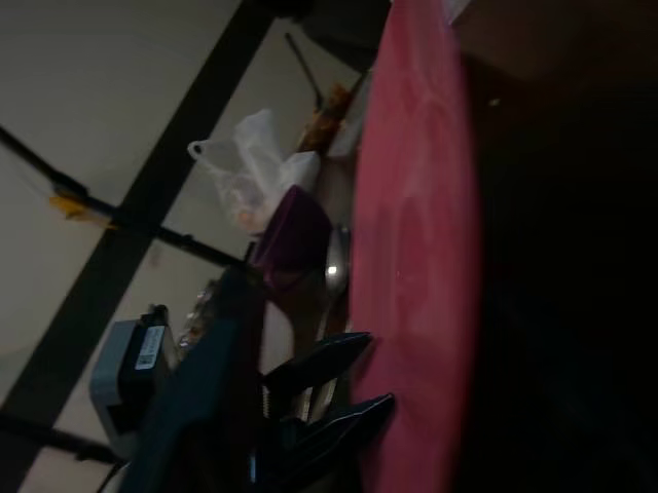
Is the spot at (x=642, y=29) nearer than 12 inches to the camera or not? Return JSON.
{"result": true}
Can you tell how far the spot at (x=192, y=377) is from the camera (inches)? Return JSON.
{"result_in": 2.7}
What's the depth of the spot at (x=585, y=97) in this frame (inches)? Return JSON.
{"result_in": 7.4}
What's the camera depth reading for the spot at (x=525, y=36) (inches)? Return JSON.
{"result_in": 10.4}
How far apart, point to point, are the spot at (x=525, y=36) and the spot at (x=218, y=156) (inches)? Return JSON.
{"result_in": 26.9}
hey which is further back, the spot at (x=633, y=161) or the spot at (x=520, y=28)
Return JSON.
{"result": "spot at (x=520, y=28)"}
